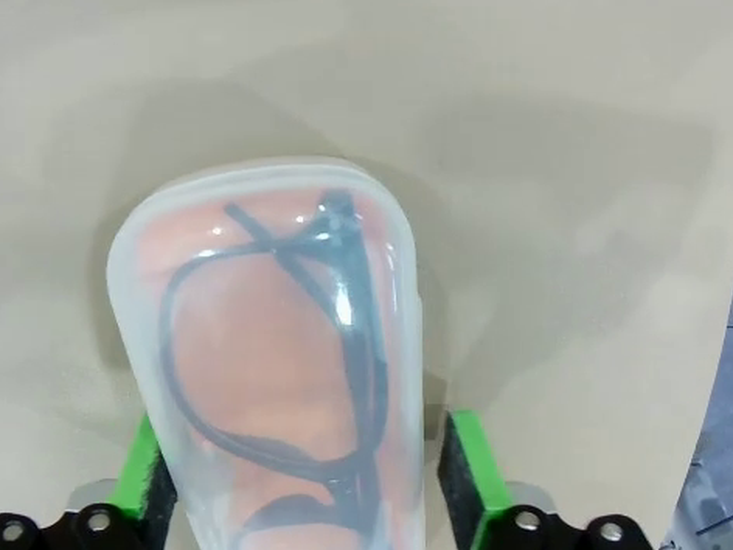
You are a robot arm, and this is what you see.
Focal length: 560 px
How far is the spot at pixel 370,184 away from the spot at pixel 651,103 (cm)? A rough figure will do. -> 8 cm
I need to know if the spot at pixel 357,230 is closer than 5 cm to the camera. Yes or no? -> no
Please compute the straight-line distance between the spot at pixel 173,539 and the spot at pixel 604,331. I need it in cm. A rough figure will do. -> 15 cm
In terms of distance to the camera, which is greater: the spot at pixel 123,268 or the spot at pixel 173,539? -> the spot at pixel 173,539
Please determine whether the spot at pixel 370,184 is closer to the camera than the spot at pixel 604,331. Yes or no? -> yes
